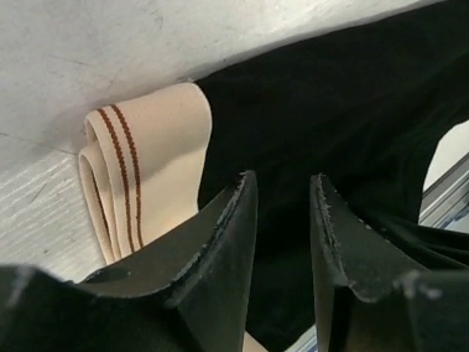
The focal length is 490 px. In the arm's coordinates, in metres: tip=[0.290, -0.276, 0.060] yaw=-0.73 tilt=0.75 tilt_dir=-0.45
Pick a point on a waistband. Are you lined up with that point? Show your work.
Waistband: at (150, 158)
Spot straight below the gripper: (214, 119)
Gap right in the image ≈ -0.027 m
Gap up in the image ≈ 0.000 m
Image right, in the arm's axes = (cos(yaw), sin(yaw)) = (cos(-0.73), sin(-0.73)) = (0.745, -0.667)
Image up, in the arm's axes = (-sin(yaw), cos(yaw)) = (0.667, 0.745)
Move = gap right × image right + gap up × image up = -0.027 × (0.745, -0.667) + 0.000 × (0.667, 0.745) = (-0.020, 0.018) m
Goal = tip + move = (0.290, -0.276) + (-0.020, 0.018) = (0.270, -0.258) m
Length of the move = √((-0.020)² + 0.018²) = 0.027 m
Lined up (within 0.02 m)? 0.027 ≥ 0.02, so no
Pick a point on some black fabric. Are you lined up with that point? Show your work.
Black fabric: at (366, 108)
Spot straight below the gripper: (214, 119)
Gap right in the image ≈ 0.076 m
Gap up in the image ≈ -0.030 m (as if seen from straight overhead; perspective puts the point's pixel above the landing spot)
Image right, in the arm's axes = (cos(yaw), sin(yaw)) = (cos(-0.73), sin(-0.73)) = (0.745, -0.667)
Image up, in the arm's axes = (-sin(yaw), cos(yaw)) = (0.667, 0.745)
Move = gap right × image right + gap up × image up = 0.076 × (0.745, -0.667) + (-0.030) × (0.667, 0.745) = (0.037, -0.073) m
Goal = tip + move = (0.290, -0.276) + (0.037, -0.073) = (0.327, -0.349) m
Length of the move = √(0.037² + (-0.073)²) = 0.082 m
Lined up (within 0.02 m)? 0.082 ≥ 0.02, so no
